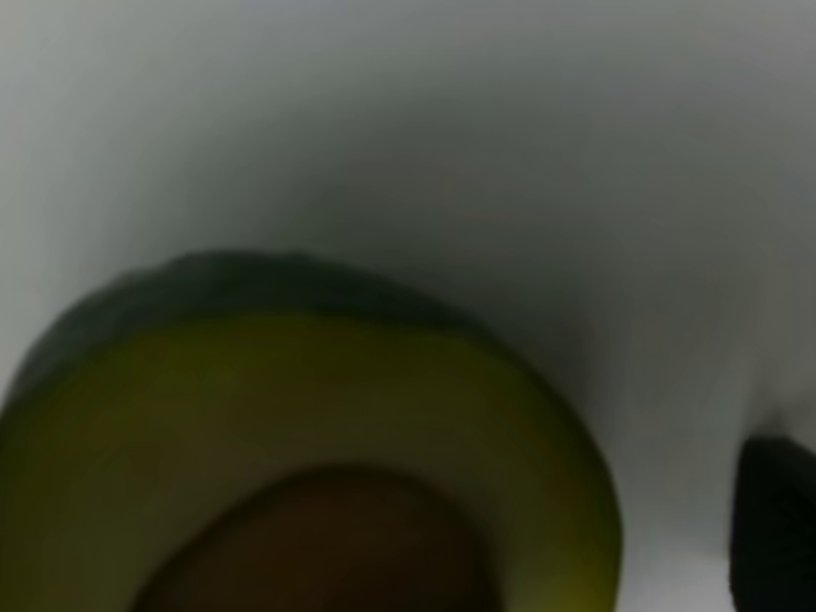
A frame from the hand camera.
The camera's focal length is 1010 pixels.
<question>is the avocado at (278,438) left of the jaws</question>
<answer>yes</answer>
